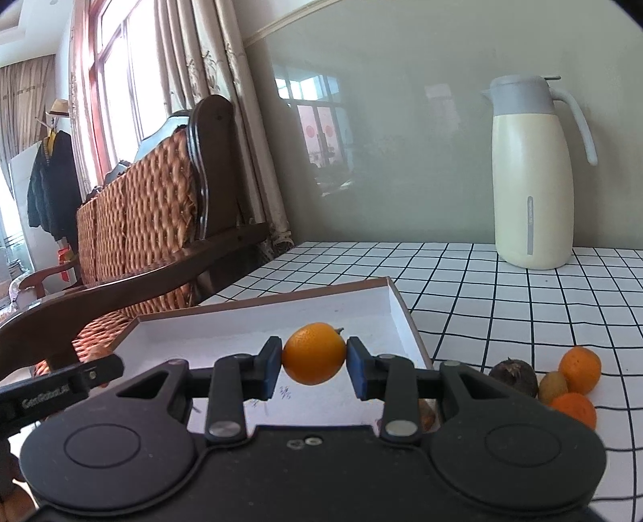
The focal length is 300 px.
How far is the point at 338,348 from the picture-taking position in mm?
127

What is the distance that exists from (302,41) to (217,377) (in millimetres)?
709

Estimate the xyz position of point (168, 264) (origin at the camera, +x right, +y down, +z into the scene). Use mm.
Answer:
(-262, -14, 489)

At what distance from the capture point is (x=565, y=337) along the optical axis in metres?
0.210

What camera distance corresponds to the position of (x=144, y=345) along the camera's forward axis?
1.136 feet

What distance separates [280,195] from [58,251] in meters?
2.040

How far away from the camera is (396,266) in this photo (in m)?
0.463

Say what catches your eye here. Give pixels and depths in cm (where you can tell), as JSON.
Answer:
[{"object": "black-grid white tablecloth", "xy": [502, 305], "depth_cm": 29.2}, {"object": "small greenish-brown kiwi-like fruit", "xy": [553, 386], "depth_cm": 14.7}, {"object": "grey lid", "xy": [520, 97], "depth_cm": 27.0}, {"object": "dark brown wrinkled fruit", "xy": [515, 378], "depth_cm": 16.8}, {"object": "small stem nub", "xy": [339, 331]}]

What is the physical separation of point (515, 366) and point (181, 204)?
67.9 centimetres

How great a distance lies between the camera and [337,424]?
0.203m

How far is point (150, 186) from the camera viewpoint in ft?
2.361

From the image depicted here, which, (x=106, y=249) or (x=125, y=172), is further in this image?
(x=106, y=249)

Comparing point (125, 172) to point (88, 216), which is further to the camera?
point (88, 216)

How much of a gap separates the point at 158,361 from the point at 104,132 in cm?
194.4

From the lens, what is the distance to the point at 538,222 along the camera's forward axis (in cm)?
31.1

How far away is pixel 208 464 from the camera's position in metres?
0.045

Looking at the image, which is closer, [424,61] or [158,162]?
[424,61]

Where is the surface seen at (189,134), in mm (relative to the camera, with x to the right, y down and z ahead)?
(-288, -316, 586)
